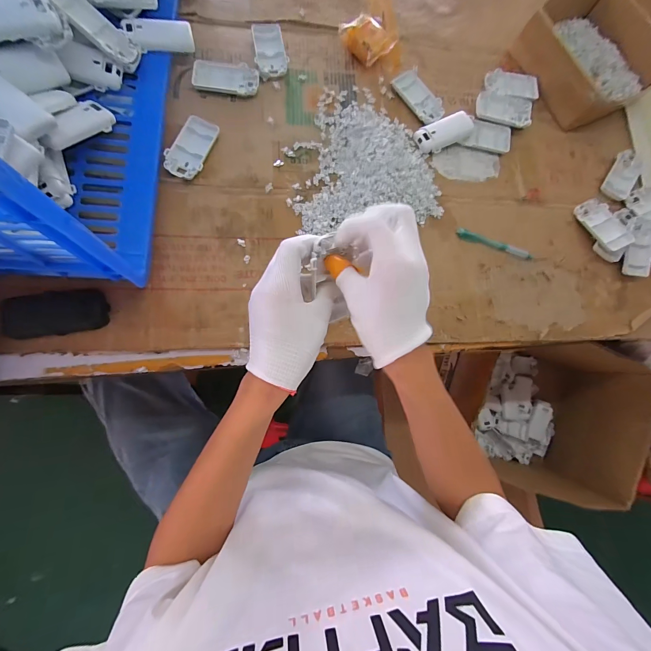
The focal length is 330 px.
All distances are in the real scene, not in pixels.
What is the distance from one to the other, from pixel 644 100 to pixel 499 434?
70.1cm

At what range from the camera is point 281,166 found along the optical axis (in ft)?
1.59

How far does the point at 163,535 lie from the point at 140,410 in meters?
0.27

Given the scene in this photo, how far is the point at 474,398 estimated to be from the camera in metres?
0.65

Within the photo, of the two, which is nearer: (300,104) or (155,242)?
(155,242)

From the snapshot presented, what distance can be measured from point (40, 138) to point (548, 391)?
1.10 m

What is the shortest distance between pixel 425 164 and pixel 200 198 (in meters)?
0.35

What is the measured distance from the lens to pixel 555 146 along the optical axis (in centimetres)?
55.8

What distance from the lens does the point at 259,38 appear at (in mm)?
502

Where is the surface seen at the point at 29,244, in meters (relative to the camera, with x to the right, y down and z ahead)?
(-0.299, -0.081, 0.329)

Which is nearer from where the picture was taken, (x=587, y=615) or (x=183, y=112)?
(x=587, y=615)

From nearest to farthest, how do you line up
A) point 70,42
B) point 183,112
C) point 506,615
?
point 506,615 → point 70,42 → point 183,112

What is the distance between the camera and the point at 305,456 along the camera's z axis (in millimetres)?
521

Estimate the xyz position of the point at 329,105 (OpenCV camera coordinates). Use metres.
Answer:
(0.006, -0.340, 0.504)

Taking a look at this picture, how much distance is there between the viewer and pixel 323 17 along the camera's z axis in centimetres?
53.5

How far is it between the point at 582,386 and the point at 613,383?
8.0 centimetres

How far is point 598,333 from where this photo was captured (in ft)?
1.69

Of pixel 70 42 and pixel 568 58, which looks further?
pixel 568 58

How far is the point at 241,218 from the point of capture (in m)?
0.47

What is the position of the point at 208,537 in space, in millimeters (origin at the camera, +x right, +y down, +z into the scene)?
(-112, 203, 311)

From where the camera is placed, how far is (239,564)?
0.30m

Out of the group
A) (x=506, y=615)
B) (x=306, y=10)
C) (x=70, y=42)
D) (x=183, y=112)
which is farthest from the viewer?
(x=306, y=10)

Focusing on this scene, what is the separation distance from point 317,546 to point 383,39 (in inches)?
27.65
